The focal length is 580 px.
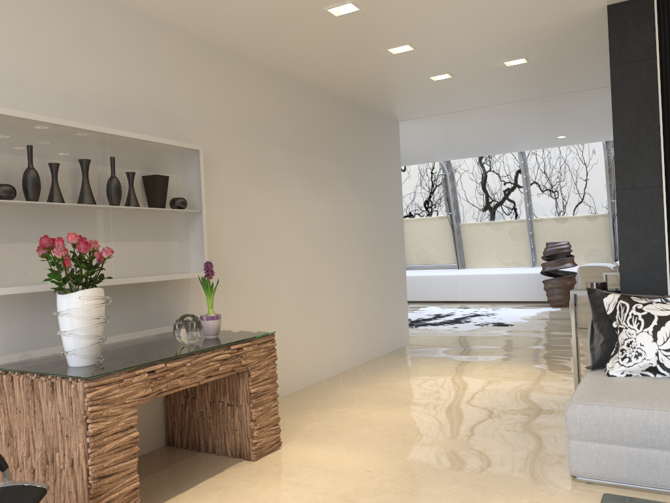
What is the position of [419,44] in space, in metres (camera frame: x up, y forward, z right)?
(1.69, 4.74, 0.69)

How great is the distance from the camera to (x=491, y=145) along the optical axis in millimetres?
9768

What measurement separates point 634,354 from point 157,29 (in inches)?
145

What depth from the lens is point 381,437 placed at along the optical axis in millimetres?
3854

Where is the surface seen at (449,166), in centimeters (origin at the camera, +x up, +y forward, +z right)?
(181, 1238, 244)

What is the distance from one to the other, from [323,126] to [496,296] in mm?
7475

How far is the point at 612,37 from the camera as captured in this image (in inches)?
161

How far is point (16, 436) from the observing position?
279 cm

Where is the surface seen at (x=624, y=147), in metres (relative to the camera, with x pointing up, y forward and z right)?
(0.73, 4.08, 2.04)

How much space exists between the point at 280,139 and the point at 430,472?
316cm

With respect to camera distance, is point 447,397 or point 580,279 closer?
point 447,397

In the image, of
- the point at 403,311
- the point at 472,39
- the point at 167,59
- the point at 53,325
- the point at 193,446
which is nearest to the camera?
the point at 53,325

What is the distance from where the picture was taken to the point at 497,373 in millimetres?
5596

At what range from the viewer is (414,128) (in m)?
8.02

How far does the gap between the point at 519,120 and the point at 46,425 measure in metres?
6.95

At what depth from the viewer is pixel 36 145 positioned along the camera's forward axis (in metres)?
3.01

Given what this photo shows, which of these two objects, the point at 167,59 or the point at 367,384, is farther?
the point at 367,384

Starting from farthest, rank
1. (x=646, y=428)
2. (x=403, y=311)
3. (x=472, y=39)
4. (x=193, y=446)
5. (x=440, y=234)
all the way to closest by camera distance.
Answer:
(x=440, y=234), (x=403, y=311), (x=472, y=39), (x=193, y=446), (x=646, y=428)

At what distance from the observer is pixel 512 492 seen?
9.57 ft

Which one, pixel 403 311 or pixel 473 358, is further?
pixel 403 311

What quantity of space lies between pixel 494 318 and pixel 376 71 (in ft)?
18.3

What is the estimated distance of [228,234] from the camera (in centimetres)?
455

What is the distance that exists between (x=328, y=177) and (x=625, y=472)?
3877mm
